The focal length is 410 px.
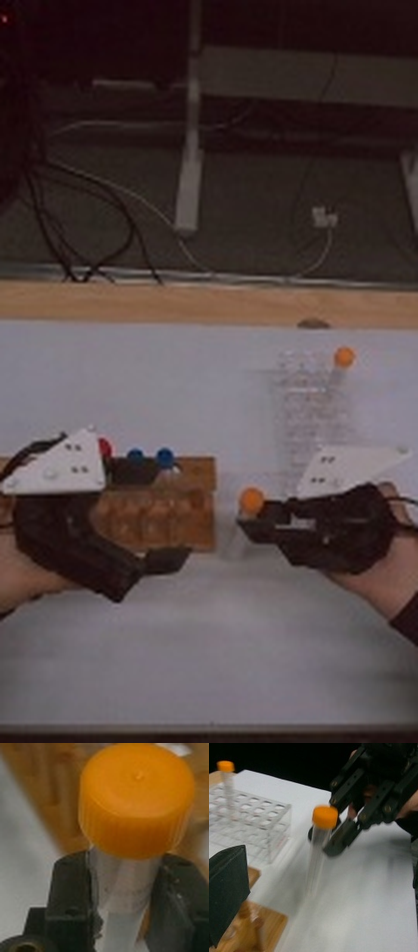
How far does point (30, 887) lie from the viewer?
240 mm

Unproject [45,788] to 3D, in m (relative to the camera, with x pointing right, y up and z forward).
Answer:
(-0.036, 0.036, 0.250)

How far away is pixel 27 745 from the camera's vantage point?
257 mm

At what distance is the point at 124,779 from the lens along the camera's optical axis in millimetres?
61

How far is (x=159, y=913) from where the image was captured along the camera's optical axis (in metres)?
0.09

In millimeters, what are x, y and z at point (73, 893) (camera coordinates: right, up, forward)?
(-6, -9, 83)

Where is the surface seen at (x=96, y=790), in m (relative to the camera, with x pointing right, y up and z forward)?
(-0.001, 0.008, 0.060)

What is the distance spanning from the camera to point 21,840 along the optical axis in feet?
0.86

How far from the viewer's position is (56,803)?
0.26m

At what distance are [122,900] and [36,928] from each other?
0.02m

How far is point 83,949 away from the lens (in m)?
0.07

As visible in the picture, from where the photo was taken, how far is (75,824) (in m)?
0.23

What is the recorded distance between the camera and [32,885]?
240mm

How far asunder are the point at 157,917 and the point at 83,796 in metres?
0.04
